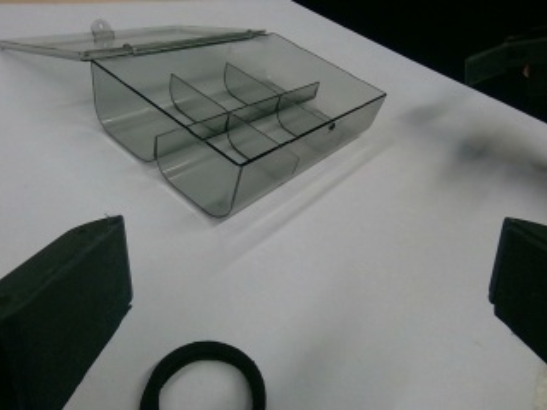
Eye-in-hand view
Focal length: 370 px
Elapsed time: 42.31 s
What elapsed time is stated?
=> 42.31 s
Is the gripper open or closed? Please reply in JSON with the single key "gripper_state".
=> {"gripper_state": "open"}
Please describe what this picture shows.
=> The picture shows an open, smoky transparent box with compartments on a white surface, with a black ring in the foreground and dark gripper fingers at the edges.
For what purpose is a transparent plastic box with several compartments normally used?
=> It is normally used to store and sort small items.
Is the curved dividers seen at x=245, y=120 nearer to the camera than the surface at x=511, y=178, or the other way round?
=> The curved dividers seen at x=245, y=120 is closer.
